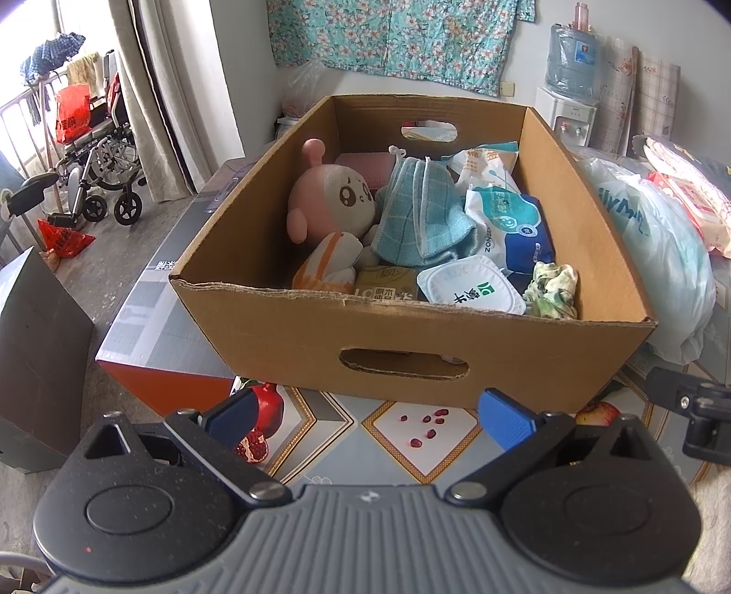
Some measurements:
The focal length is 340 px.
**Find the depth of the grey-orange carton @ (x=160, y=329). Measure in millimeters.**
It's roughly 375 mm from the lens.

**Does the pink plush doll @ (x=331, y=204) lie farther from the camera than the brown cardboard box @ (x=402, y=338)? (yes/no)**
Yes

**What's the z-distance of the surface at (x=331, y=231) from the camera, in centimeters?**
Roughly 30.1 cm from the viewpoint.

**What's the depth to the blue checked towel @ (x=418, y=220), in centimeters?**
33.2 cm or so.

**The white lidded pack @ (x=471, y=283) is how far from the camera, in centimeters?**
Maybe 23.6 cm.

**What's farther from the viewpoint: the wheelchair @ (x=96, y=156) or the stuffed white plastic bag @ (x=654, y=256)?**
The wheelchair.

